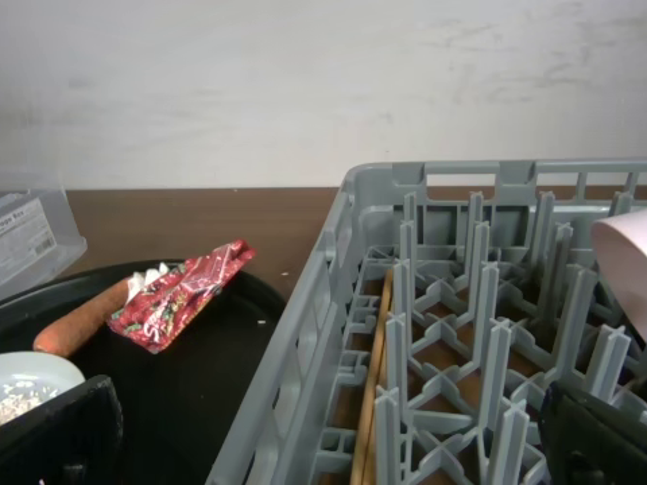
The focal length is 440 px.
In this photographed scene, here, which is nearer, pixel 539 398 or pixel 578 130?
pixel 539 398

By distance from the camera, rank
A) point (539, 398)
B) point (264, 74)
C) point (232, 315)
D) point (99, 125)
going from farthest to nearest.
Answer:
point (99, 125) → point (264, 74) → point (232, 315) → point (539, 398)

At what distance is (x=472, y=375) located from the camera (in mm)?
296

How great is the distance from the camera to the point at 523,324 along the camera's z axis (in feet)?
1.053

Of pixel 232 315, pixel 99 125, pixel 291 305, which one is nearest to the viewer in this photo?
pixel 291 305

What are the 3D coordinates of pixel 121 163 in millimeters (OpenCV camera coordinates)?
(-327, -128, 707)

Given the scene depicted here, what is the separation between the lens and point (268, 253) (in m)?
0.496

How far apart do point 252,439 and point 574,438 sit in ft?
0.421

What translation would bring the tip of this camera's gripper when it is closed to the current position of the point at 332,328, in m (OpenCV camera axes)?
(0.006, 0.023, 0.199)

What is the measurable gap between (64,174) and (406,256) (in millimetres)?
639

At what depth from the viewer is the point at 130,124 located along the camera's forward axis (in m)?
0.667

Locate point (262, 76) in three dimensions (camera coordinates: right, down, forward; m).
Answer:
(-0.083, -0.224, 0.587)

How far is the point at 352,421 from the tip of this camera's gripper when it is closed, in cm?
20.0

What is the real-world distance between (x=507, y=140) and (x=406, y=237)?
27.2cm

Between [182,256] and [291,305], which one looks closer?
[291,305]

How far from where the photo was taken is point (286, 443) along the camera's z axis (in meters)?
0.214

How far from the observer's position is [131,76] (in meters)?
0.625

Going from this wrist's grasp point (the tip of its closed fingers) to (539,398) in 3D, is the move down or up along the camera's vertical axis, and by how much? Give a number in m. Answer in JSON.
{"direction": "down", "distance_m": 0.060}

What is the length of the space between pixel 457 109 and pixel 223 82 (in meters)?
0.318

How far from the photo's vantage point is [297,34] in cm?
55.0

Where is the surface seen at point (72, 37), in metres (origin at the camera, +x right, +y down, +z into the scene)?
(-0.357, -0.292, 0.615)

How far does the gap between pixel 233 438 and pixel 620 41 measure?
1.860 feet

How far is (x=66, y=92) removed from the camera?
0.662m

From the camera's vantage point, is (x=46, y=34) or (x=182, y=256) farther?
(x=46, y=34)

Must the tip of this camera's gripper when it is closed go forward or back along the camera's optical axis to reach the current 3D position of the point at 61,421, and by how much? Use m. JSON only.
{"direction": "back", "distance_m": 0.020}

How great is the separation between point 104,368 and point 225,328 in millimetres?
101

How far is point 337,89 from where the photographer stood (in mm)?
575
